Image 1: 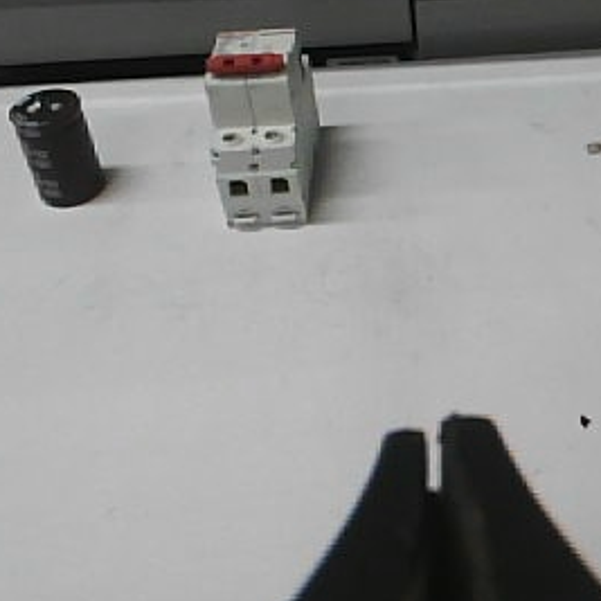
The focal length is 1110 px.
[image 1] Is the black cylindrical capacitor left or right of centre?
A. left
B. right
A

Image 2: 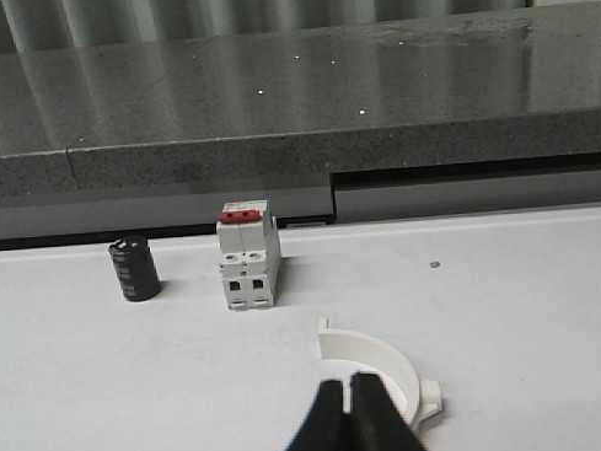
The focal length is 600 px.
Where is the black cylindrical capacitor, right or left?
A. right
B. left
B

